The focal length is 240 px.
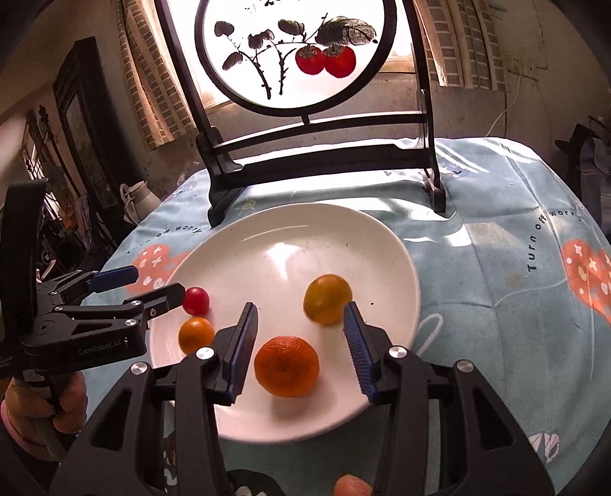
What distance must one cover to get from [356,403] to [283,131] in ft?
1.091

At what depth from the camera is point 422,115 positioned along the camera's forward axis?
0.243m

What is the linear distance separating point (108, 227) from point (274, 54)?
1929 millimetres

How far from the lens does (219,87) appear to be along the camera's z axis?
29.8 cm

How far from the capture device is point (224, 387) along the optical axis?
0.200ft

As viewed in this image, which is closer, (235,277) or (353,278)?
(353,278)

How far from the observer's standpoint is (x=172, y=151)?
1092 millimetres

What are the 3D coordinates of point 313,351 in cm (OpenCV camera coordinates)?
(0.7, 6.9, 14.6)

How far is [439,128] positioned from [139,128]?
1.368 meters

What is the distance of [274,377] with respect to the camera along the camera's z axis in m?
0.136

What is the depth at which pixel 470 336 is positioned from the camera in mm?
141

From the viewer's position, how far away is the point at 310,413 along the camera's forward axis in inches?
5.11

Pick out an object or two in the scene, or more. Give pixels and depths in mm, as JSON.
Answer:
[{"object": "round painted screen", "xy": [296, 57], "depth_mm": 231}]

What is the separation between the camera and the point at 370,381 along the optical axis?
6.4cm

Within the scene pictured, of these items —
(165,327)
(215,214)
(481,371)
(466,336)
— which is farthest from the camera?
(215,214)

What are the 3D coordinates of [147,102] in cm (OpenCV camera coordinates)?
(-68.4, -64.5, 71.6)

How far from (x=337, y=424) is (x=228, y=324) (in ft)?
0.471

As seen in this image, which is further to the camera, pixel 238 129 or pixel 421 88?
pixel 238 129
